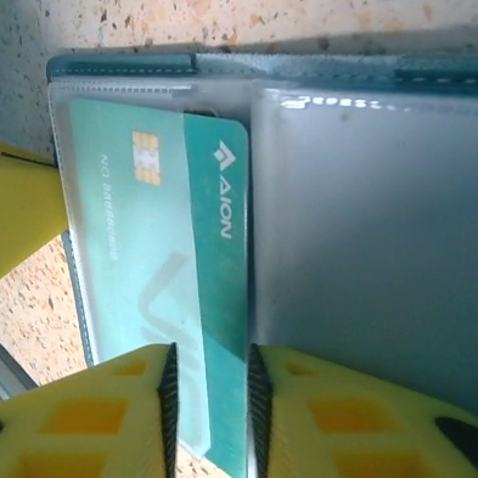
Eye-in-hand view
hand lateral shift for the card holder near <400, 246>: 3 cm to the right.
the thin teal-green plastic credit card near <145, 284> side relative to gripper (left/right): Left.
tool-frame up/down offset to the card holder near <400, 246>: 3 cm up.
